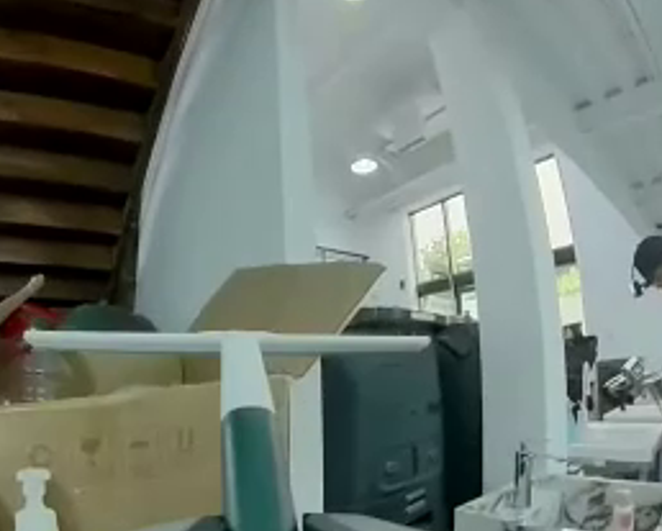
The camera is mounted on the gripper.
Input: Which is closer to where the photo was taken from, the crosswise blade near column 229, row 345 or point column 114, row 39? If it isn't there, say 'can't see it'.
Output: The crosswise blade near column 229, row 345
